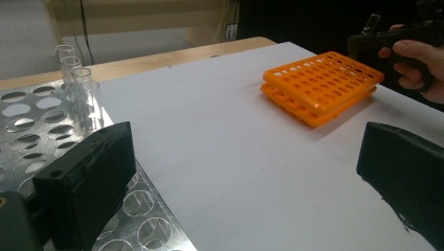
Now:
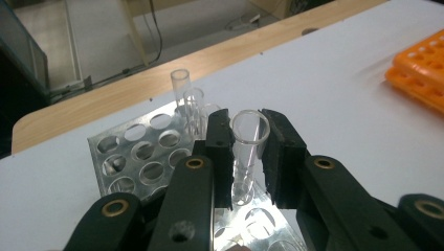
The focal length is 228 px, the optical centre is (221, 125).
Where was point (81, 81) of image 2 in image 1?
out of view
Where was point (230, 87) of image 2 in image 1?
[135, 88]
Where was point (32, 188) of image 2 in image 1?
out of view
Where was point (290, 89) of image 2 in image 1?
[187, 93]
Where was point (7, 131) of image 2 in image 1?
out of view
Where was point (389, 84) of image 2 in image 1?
[264, 95]
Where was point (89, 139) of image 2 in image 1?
out of view
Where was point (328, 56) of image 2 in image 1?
[224, 74]
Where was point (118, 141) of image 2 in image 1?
out of view
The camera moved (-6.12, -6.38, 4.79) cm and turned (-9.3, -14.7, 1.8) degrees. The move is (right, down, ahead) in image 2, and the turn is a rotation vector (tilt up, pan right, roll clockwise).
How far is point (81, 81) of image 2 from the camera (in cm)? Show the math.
Match in image 1: out of view, so can't triangulate
Depth ~ 150.4 cm
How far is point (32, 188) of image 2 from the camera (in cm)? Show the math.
Match in image 1: out of view, so can't triangulate
Depth ~ 25.0 cm
